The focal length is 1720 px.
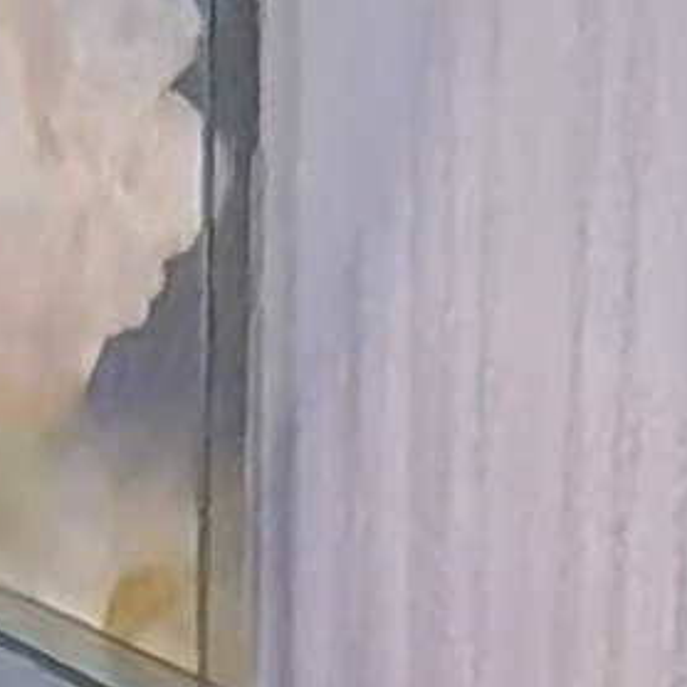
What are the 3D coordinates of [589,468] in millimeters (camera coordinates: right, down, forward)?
(84, 43, 601)

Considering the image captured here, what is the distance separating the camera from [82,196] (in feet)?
3.30

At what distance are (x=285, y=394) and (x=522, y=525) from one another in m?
0.21

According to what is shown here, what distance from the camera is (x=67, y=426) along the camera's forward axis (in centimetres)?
105.0

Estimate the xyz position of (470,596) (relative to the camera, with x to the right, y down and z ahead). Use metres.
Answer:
(0.050, 0.100, 0.687)

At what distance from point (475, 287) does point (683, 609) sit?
0.16 m

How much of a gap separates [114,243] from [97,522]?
0.17 meters

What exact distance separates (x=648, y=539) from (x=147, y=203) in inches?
17.97

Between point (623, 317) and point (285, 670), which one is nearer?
point (623, 317)

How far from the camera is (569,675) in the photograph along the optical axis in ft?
2.03

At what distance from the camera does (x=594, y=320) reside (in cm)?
59.1

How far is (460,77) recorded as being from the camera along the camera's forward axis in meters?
0.66

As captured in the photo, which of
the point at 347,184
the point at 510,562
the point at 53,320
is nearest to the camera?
the point at 510,562

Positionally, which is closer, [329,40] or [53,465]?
[329,40]

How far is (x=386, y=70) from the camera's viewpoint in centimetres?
71.5

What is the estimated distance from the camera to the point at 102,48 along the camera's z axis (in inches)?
37.94

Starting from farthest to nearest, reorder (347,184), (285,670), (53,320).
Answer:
(53,320) > (285,670) > (347,184)

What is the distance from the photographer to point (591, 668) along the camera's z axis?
0.60m

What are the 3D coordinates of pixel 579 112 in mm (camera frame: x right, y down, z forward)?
(79, -78, 591)

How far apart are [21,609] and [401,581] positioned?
0.45 m

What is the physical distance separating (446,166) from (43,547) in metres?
0.51

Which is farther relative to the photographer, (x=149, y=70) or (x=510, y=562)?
(x=149, y=70)

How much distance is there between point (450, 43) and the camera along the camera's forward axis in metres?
0.67
